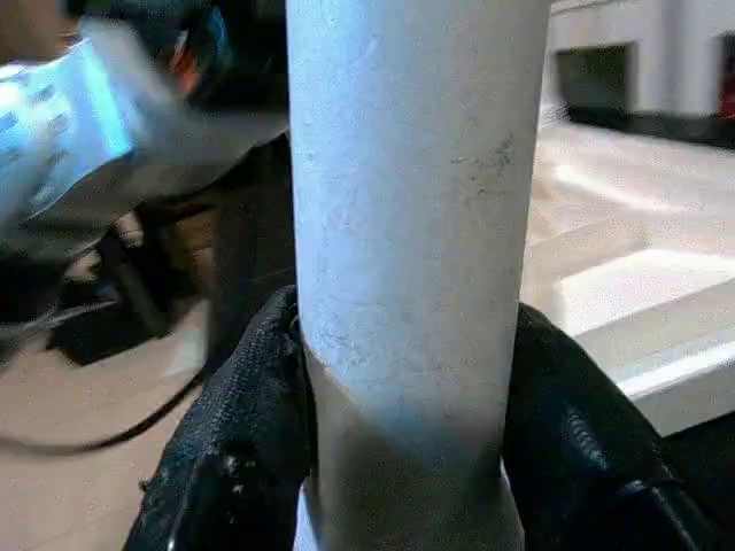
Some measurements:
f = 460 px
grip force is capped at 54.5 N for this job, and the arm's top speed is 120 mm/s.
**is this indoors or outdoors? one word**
indoors

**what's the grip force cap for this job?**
the grip force is capped at 54.5 N.

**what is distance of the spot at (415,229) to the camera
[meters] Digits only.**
0.067

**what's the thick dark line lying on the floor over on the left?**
a black cable

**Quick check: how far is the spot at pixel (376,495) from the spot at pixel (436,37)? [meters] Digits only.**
0.076

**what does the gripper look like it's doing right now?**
it seems to be gripping a pale, upright post-like piece between its two black fingers.

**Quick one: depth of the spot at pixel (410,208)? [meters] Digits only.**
0.066

